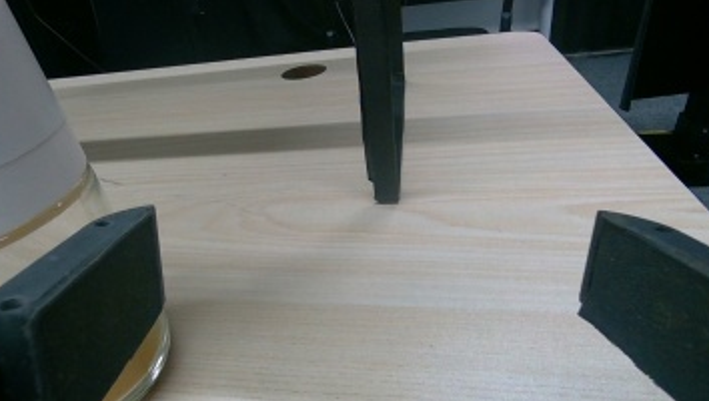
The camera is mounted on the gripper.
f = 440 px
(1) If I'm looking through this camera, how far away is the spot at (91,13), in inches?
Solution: about 61.8 in
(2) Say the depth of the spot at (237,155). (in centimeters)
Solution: about 34.4 cm
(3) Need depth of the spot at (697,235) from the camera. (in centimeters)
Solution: about 21.1 cm
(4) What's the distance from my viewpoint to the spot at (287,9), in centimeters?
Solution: about 229.9 cm
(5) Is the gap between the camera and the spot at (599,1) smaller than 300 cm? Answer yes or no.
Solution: yes
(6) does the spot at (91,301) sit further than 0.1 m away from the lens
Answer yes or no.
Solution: no
